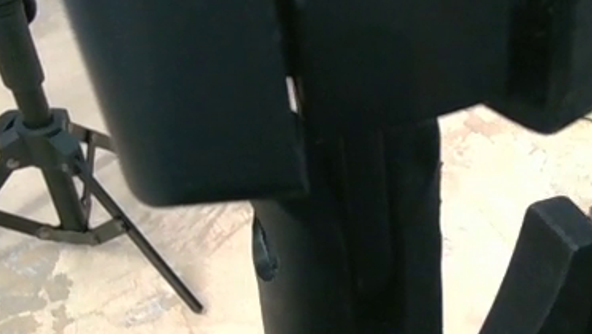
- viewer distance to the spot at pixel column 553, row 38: 59mm
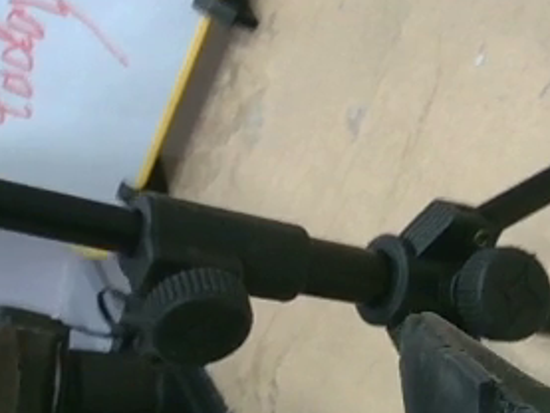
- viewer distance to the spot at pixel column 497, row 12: 340mm
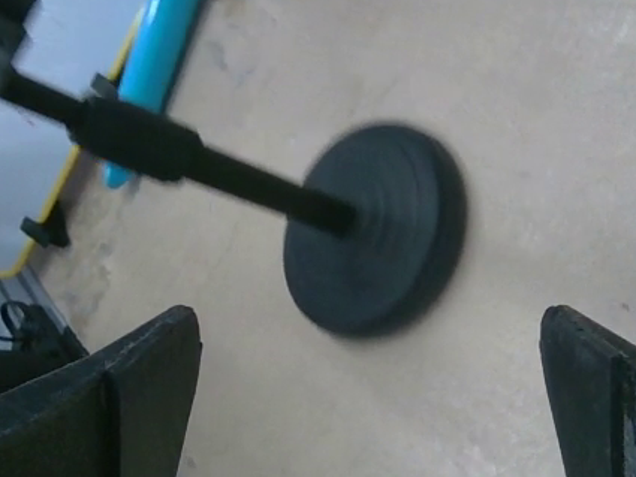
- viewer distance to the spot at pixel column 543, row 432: 244mm
